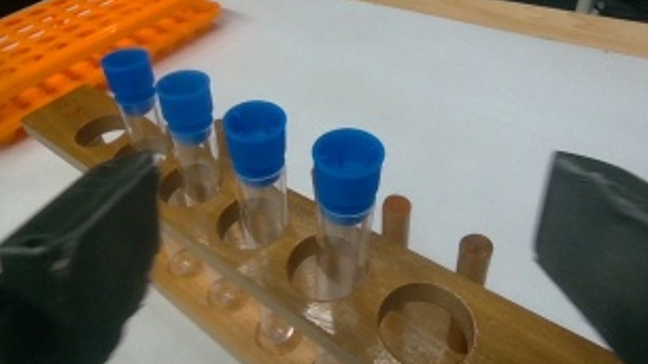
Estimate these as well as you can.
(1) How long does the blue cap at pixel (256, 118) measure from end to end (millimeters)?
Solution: approximately 22 millimetres
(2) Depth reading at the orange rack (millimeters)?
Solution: approximately 398 millimetres
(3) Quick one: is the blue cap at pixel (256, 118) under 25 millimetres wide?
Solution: yep
